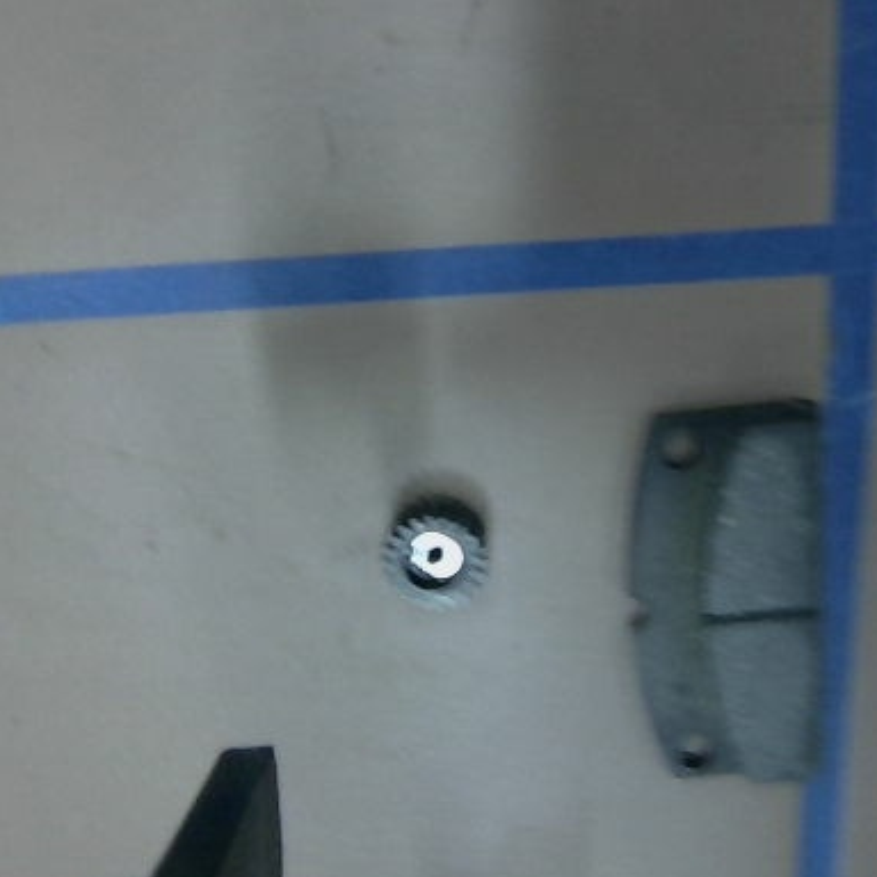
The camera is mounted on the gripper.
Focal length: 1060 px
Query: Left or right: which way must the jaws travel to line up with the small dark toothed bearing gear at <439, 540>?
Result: left
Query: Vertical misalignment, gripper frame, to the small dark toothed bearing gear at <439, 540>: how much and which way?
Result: 1.4 centimeters up
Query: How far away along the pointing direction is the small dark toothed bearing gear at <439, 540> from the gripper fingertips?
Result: roughly 8.0 centimeters
